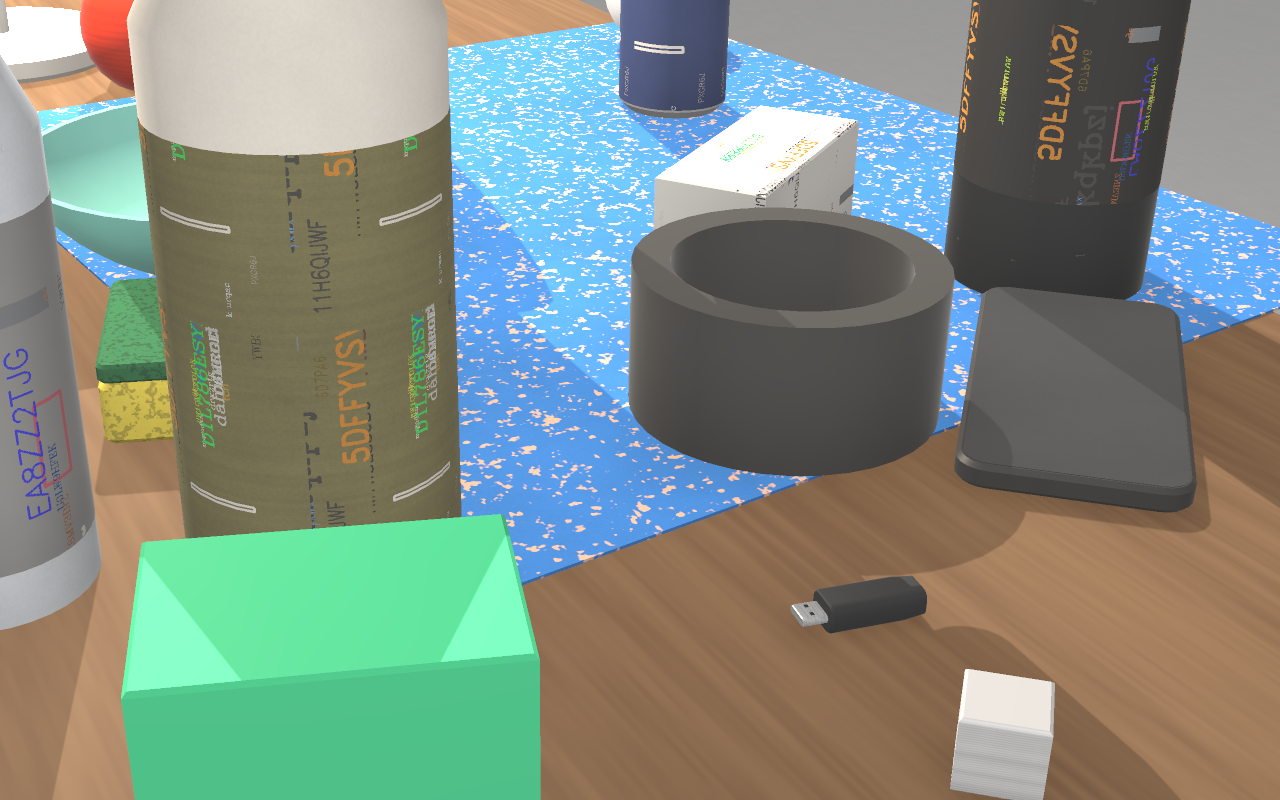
[request] Give me the depth of the block at (x=1003, y=736). In cm, please.
[reply] about 36.1 centimeters
[request] Is the plug at (x=863, y=604) in excess of 96 centimeters from the lens? (Y/N)
[reply] N
[request] What's the straight distance from the phone at (x=1078, y=401) over to the plug at (x=863, y=604) (cm)?
[reply] about 14.2 centimeters
[request] Tell me: the point at (x=168, y=765) or the phone at (x=1078, y=401), which is nearer the camera?
[reply] the point at (x=168, y=765)
[request] What's the z-distance of the point at (x=154, y=117) from the camera (cm)?
[reply] about 35.7 centimeters
